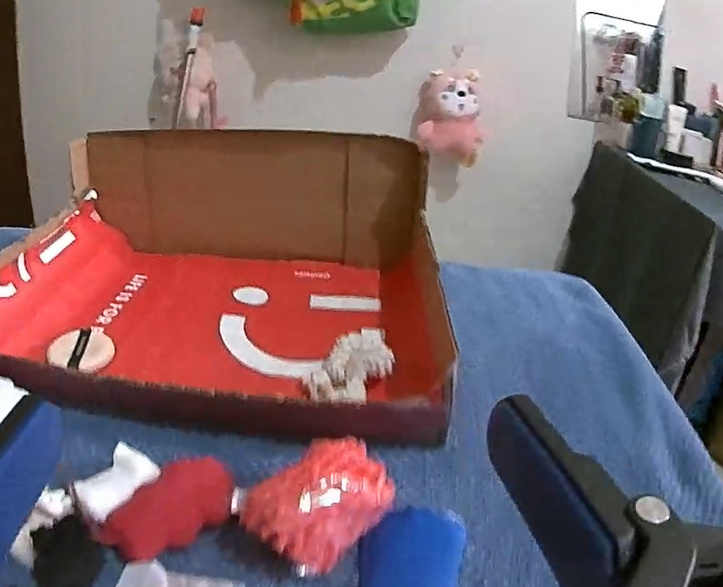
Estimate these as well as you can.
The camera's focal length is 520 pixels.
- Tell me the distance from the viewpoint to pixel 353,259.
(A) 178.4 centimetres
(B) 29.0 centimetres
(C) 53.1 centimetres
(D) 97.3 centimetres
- (C) 53.1 centimetres
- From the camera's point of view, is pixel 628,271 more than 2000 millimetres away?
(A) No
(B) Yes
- (A) No
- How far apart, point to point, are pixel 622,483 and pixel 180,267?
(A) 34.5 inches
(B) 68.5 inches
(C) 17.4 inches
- (C) 17.4 inches
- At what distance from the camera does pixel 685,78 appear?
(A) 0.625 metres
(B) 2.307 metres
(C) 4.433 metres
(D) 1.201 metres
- (D) 1.201 metres
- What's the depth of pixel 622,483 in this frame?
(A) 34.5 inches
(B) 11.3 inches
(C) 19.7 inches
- (B) 11.3 inches
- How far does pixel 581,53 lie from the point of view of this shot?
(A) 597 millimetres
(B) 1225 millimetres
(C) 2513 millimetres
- (B) 1225 millimetres
